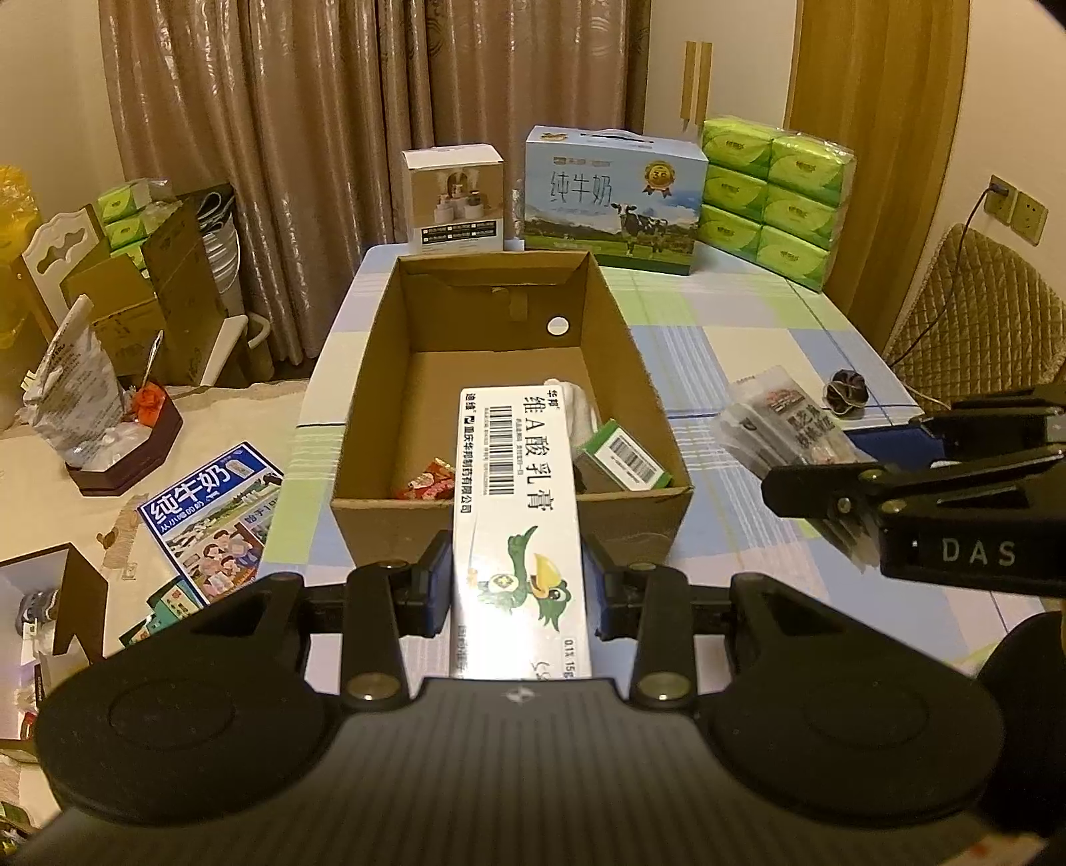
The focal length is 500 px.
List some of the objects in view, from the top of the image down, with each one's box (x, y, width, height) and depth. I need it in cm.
brown curtain: [99, 0, 541, 362], 126.4 cm
green tissue pack: [701, 117, 83, 63], 68.6 cm
blue milk carton box: [524, 126, 184, 148], 68.7 cm
green tissue pack: [769, 133, 86, 74], 61.0 cm
white and brown box: [403, 144, 101, 110], 63.9 cm
green tissue pack: [703, 165, 65, 55], 74.6 cm
green tissue pack: [762, 184, 81, 66], 67.9 cm
open cardboard box: [62, 202, 164, 183], 100.4 cm
green tissue pack: [697, 205, 65, 56], 80.7 cm
green tissue pack: [756, 226, 76, 65], 72.8 cm
open cardboard box: [332, 252, 360, 312], 57.1 cm
red snack packet: [131, 382, 35, 46], 84.4 cm
green and white box: [450, 386, 141, 293], 13.0 cm
brown tray: [67, 396, 116, 100], 79.2 cm
green and white box: [575, 418, 97, 75], 30.8 cm
red snack packet: [396, 458, 58, 42], 43.0 cm

